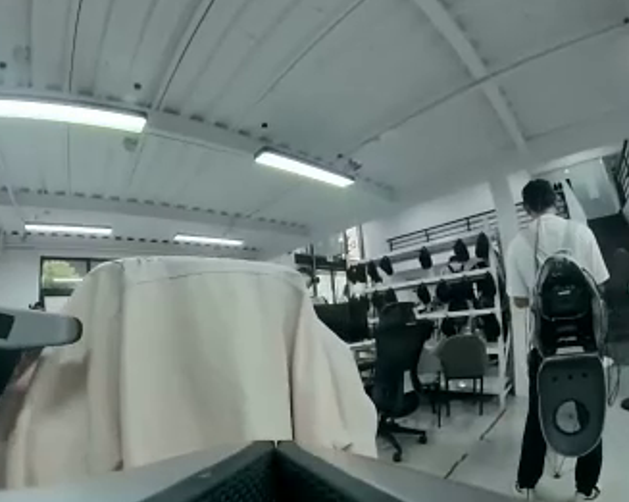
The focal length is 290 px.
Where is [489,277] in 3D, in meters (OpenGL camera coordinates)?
(1.914, -0.248, -2.976)

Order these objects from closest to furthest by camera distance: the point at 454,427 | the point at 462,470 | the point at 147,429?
1. the point at 147,429
2. the point at 462,470
3. the point at 454,427

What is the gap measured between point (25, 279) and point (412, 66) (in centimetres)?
578.1

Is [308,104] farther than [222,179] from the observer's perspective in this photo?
No

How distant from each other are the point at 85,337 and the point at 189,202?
415.7 cm

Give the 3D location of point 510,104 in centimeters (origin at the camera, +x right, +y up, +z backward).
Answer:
(190.7, 145.9, -251.4)

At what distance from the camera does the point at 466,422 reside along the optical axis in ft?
7.474

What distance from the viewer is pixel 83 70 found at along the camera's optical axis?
5.149ft

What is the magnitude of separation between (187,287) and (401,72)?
2.555 meters

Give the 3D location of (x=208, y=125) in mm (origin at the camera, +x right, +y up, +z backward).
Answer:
(-932, 1160, -2492)

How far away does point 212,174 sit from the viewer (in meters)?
3.382

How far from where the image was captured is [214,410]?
0.803 ft

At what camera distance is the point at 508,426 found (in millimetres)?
2047

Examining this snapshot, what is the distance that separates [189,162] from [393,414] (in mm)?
3157

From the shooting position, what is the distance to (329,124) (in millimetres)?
2802

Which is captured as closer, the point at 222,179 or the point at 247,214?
the point at 222,179

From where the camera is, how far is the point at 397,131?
8.853 ft

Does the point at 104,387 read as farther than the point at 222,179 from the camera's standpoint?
No

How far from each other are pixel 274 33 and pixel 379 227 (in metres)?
4.120

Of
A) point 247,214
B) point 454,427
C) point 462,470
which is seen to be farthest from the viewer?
point 247,214

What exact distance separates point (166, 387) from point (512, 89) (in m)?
3.269

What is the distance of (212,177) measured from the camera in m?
3.452

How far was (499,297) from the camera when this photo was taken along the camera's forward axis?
2.920 m
